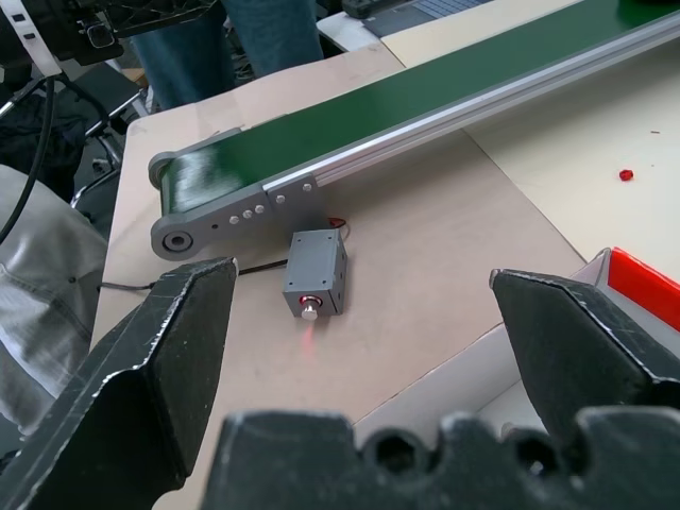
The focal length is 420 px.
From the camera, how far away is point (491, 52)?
38.6 cm

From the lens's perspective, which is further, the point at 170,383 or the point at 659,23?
the point at 659,23

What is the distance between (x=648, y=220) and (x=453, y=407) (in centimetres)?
21.6

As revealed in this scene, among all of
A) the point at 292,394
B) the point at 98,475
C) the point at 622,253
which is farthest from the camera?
the point at 292,394

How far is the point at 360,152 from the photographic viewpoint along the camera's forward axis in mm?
330

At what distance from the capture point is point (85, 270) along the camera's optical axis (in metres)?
0.598

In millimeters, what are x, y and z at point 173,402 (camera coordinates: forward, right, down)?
(64, -25, 23)

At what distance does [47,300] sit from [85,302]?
0.048 meters

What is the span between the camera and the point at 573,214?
328 mm

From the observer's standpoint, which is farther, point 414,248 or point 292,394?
point 414,248

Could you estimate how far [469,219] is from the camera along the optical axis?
0.347m

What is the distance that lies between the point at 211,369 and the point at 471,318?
0.235 meters

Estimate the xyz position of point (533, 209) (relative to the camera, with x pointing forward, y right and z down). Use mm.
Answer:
(340, 159, -34)

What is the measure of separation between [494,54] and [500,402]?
1.002 feet

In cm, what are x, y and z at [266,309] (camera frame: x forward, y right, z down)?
(32.3, -5.4, 4.4)

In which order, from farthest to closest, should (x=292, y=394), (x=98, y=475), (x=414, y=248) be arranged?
(x=414, y=248), (x=292, y=394), (x=98, y=475)

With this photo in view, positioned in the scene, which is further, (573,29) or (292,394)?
(573,29)

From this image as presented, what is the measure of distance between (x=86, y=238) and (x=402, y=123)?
48.8 cm

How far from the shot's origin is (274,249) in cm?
36.2

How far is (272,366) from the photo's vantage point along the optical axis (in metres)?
0.290

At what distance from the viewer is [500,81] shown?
1.152ft

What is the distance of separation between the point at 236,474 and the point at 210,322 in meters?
0.044

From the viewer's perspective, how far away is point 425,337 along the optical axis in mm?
283
